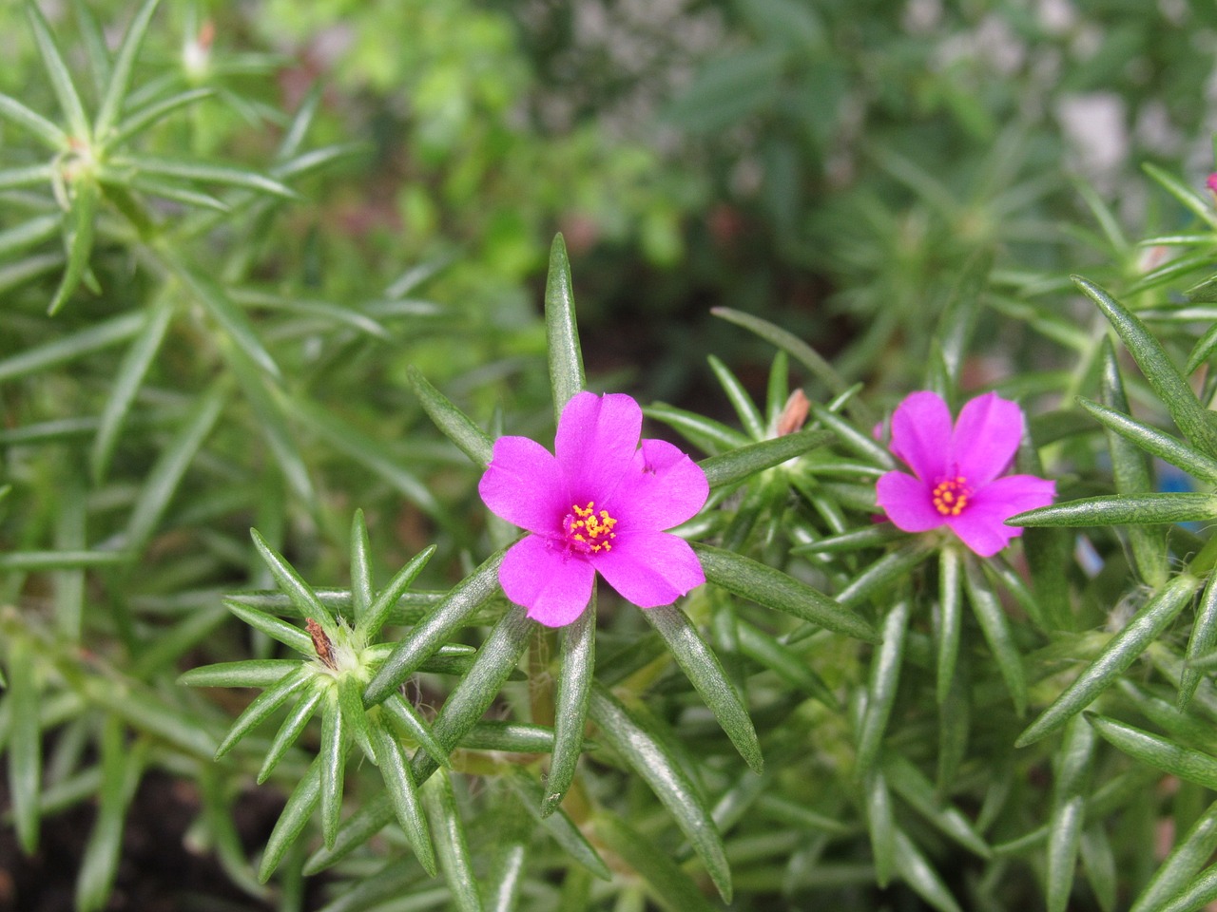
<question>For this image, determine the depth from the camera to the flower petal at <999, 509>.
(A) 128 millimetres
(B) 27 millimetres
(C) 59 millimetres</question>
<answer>A</answer>
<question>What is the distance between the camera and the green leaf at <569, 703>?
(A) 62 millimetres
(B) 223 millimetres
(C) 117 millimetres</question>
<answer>C</answer>
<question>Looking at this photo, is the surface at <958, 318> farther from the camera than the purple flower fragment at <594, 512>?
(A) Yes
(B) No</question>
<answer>A</answer>
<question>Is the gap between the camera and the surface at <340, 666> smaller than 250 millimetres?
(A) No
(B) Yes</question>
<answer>B</answer>
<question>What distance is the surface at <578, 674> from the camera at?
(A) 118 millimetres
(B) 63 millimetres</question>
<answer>A</answer>
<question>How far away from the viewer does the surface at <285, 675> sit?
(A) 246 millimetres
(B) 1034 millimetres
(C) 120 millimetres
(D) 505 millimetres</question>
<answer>C</answer>
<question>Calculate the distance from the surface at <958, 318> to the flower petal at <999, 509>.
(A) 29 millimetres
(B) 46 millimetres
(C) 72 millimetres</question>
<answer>A</answer>
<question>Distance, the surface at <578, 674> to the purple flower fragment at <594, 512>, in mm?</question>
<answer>12 millimetres</answer>
